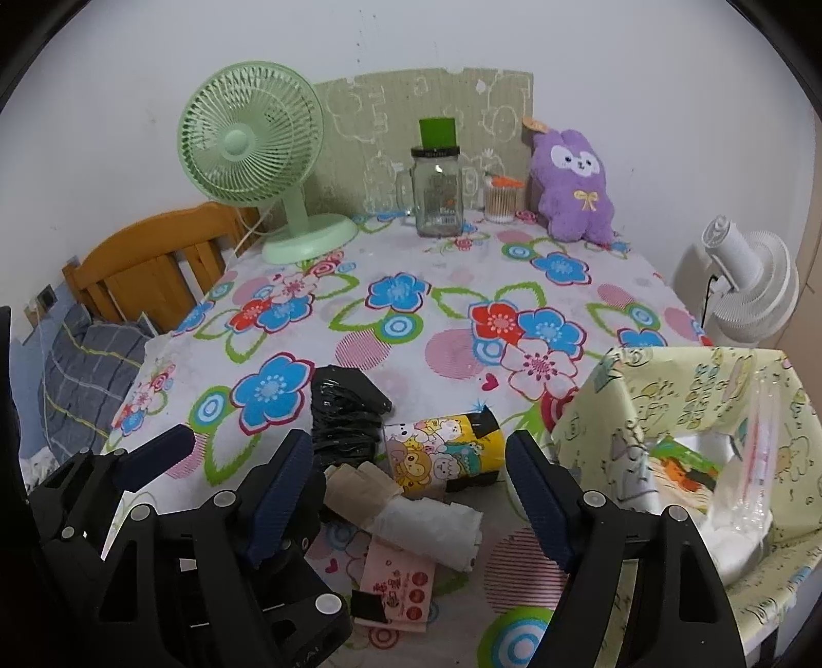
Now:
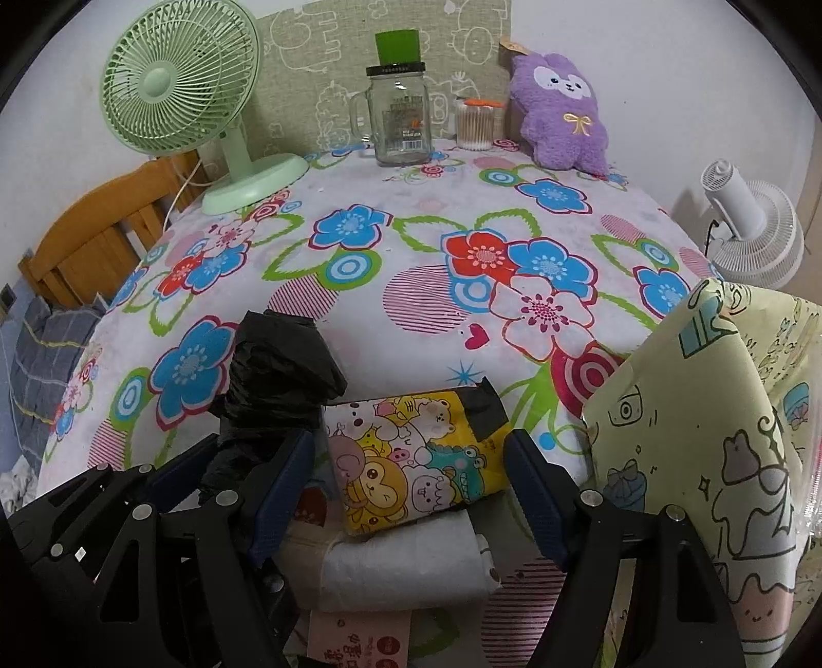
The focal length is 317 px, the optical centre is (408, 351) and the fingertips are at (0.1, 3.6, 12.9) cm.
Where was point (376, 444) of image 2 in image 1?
[414, 444]
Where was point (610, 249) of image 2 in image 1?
[600, 315]
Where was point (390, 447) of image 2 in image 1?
[423, 445]
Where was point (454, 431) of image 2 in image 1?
[463, 435]
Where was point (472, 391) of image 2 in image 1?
[479, 415]
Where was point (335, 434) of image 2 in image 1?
[390, 440]
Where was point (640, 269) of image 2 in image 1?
[623, 331]
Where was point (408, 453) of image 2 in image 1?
[433, 448]
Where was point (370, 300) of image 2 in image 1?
[415, 353]
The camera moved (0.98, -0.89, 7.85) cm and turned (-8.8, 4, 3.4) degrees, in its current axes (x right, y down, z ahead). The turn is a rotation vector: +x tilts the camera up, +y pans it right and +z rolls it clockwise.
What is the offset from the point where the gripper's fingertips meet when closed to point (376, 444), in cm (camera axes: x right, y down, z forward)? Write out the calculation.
Match in image 1: (414, 444)
Lens distortion: small
Corrected for the turn = (414, 444) rotated by (8.8, -4, -3.4) degrees = (396, 393)
Shift in y = 393 - 444 = -51 px
Pixels from centre = 393 - 351 = 42 px
Depth = (focal length × move down - pixels from centre × move ahead) / shift = (317 × (-0.89) - 42 × 7.85) / (-51) = (-282.13 - 329.7) / (-51) = -611.83 / (-51) = 12.0 cm
Right of the camera = (x - centre x) × depth / focal length = (376 - 408) × 12.0 / 317 = -1.2 cm
Down from the camera = (y - centre y) × depth / focal length = (444 - 351) × 12.0 / 317 = 3.5 cm
From the fingertips = (right, down, depth) - fingertips = (-1.2, 3.5, 12.0) - (0.1, 3.6, 12.9) = (-1.3, -0.1, -0.9) cm
Is that point where the fingertips would close? yes
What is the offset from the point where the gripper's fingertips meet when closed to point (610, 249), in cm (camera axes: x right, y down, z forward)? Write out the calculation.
Match in image 1: (600, 315)
Lens distortion: too large to triangulate
Depth by eye ≈ 22.4 cm
Right of the camera ≈ 17.6 cm
Down from the camera ≈ -8.9 cm
From the fingertips = (right, down, depth) - fingertips = (17.6, -8.9, 22.4) - (0.1, 3.6, 12.9) = (17.5, -12.5, 9.5) cm
Is that point where the fingertips would close? no
